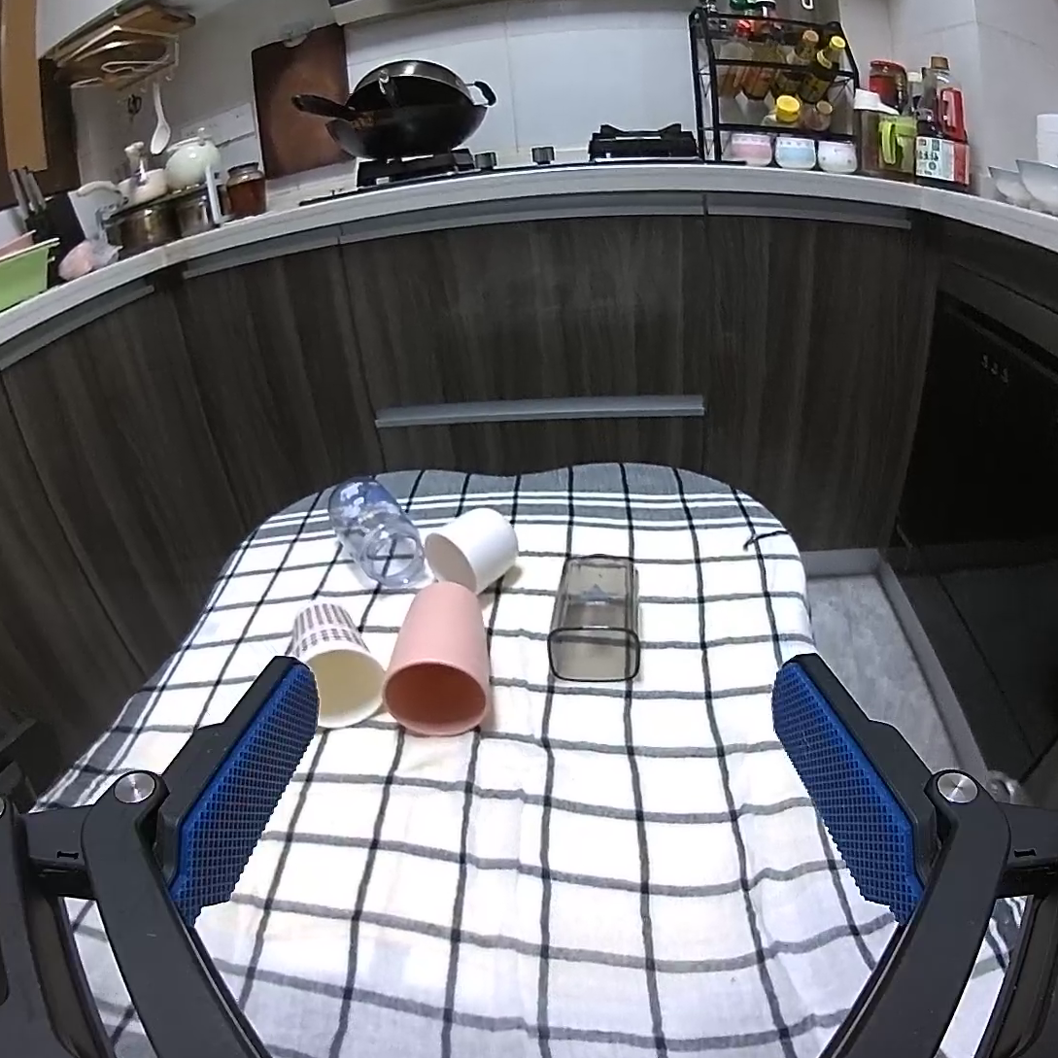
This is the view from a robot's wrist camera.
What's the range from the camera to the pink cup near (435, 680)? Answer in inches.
Depth: 16.0 inches.

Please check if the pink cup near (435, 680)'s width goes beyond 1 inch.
yes

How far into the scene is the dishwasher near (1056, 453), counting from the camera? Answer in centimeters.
I'd say 51.7 centimeters.

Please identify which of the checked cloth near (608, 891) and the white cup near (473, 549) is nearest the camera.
Looks like the checked cloth.

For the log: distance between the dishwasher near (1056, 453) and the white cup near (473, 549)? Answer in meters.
Around 0.675 meters.

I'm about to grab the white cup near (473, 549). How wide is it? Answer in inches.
Best guess: 3.2 inches.

